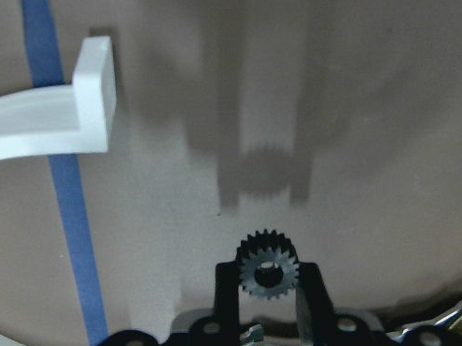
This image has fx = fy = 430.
lateral/vertical alignment correction for the small black toothed bearing gear
[cm]

0.1 cm to the left / 1.7 cm up

